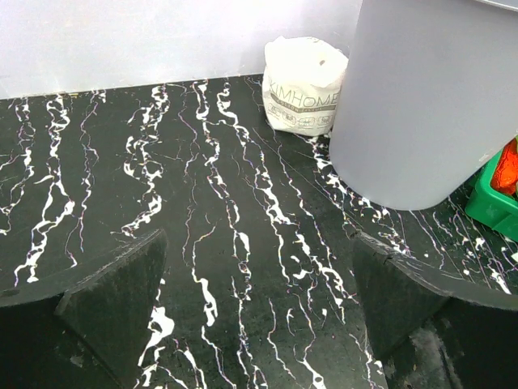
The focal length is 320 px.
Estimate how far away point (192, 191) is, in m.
0.425
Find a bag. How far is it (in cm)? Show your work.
Location: (304, 72)
Endpoints: (291, 131), (309, 37)
Apparent size = √((309 - 291)² + (131 - 37)²) = 96 px
True size ≈ 14.2 cm
Depth = focal length × true size / apparent size = 320 × 14.2 / 96 = 47.3 cm
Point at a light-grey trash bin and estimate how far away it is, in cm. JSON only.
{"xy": [429, 103], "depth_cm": 29.8}
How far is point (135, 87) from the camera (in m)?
0.549
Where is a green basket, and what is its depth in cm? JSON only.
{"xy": [490, 207], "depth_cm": 39.6}
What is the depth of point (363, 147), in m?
0.388
